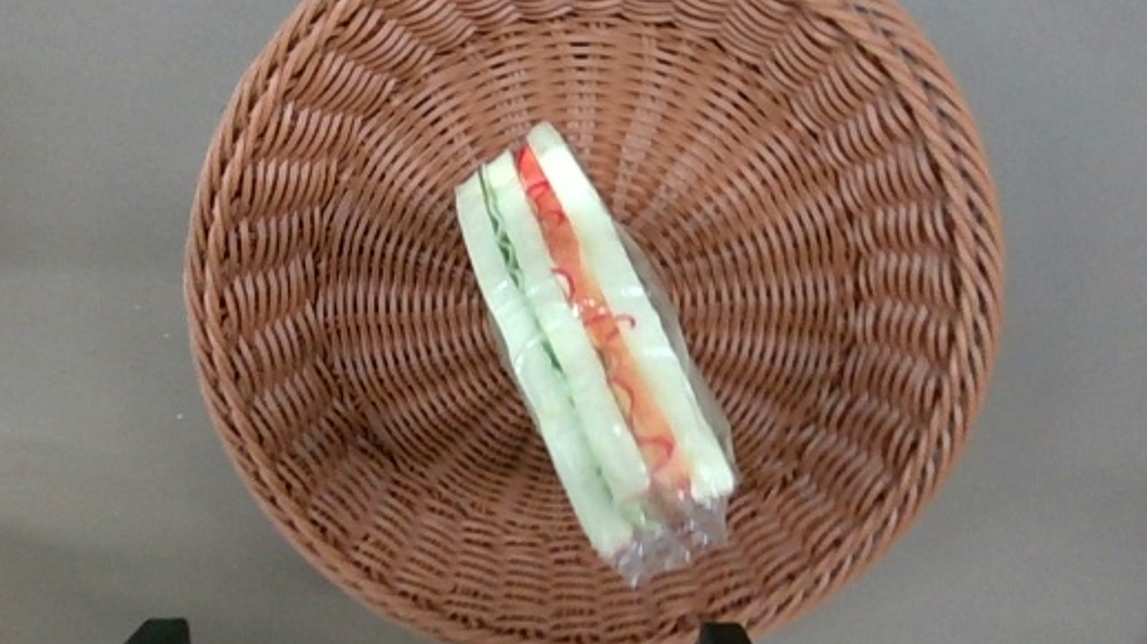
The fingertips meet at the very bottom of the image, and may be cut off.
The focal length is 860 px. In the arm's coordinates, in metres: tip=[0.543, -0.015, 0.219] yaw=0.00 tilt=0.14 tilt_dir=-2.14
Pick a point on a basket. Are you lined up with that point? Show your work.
Basket: at (355, 461)
Where the gripper would land: (520, 341)
Gap right in the picture ≈ -0.071 m
Gap up in the picture ≈ -0.048 m
Picture right, in the arm's axes = (cos(yaw), sin(yaw)) = (cos(0.00), sin(0.00)) = (1.000, 0.000)
Picture up, in the arm's axes = (-sin(yaw), cos(yaw)) = (0.000, 1.000)
Move = gap right · picture right + gap up · picture up = -0.071 · (1.000, 0.000) + (-0.048) · (0.000, 1.000) = (-0.071, -0.048) m
New position = tip + move = (0.543, -0.015) + (-0.071, -0.048) = (0.472, -0.063) m
Length of the move = √((-0.071)² + (-0.048)²) = 0.086 m
Lined up (within 0.02 m)? 0.086 ≥ 0.02, so no
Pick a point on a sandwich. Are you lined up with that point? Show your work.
Sandwich: at (585, 348)
Where the gripper would land: (520, 341)
Gap right in the picture ≈ 0.026 m
Gap up in the picture ≈ 0.023 m
Picture right, in the arm's axes = (cos(yaw), sin(yaw)) = (cos(0.00), sin(0.00)) = (1.000, 0.000)
Picture up, in the arm's axes = (-sin(yaw), cos(yaw)) = (0.000, 1.000)
Move = gap right · picture right + gap up · picture up = 0.026 · (1.000, 0.000) + 0.023 · (0.000, 1.000) = (0.026, 0.023) m
New position = tip + move = (0.543, -0.015) + (0.026, 0.023) = (0.569, 0.008) m
Length of the move = √(0.026² + 0.023²) = 0.035 m
Lined up (within 0.02 m)? 0.035 ≥ 0.02, so no
